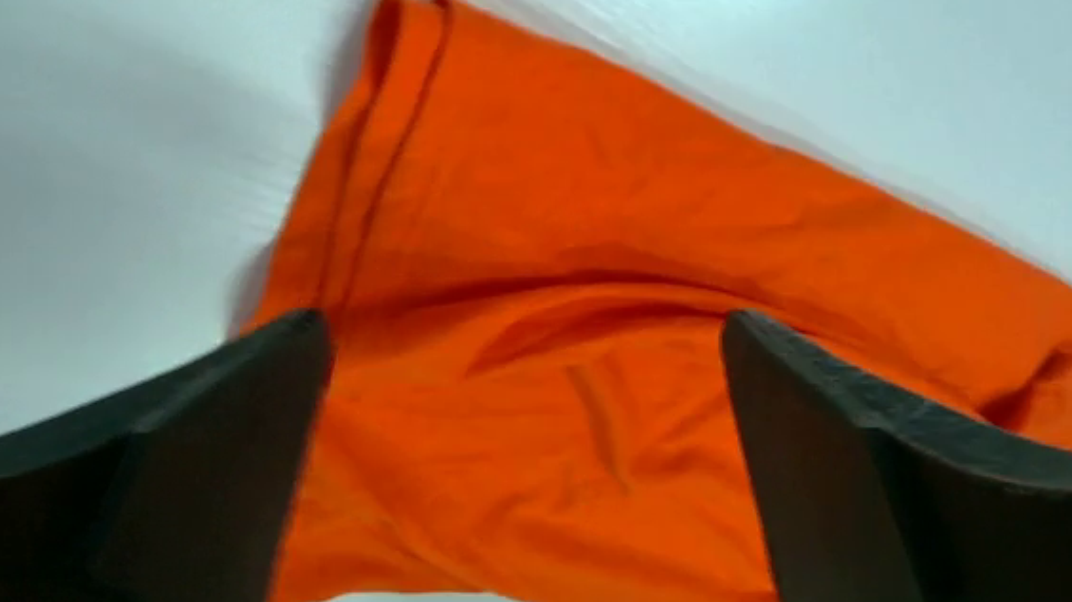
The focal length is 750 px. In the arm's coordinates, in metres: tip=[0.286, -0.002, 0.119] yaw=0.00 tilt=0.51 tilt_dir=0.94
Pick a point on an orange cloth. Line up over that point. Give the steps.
Orange cloth: at (696, 253)
Going straight down, the gripper lands at: (427, 148)
Gap right in the picture ~ 0.105 m
Gap up in the picture ~ -0.060 m
Picture right, in the arm's axes = (cos(yaw), sin(yaw)) = (cos(0.00), sin(0.00)) = (1.000, 0.000)
Picture up, in the arm's axes = (-sin(yaw), cos(yaw)) = (0.000, 1.000)
Move = gap right * picture right + gap up * picture up = 0.105 * (1.000, 0.000) + (-0.060) * (0.000, 1.000) = (0.105, -0.060) m
Goal = tip + move = (0.286, -0.002) + (0.105, -0.060) = (0.391, -0.062) m
Distance to move = sqrt(0.105**2 + (-0.060)**2) = 0.121 m
Lined up before moving (within 0.02 m)? 0.121 >= 0.02, so no
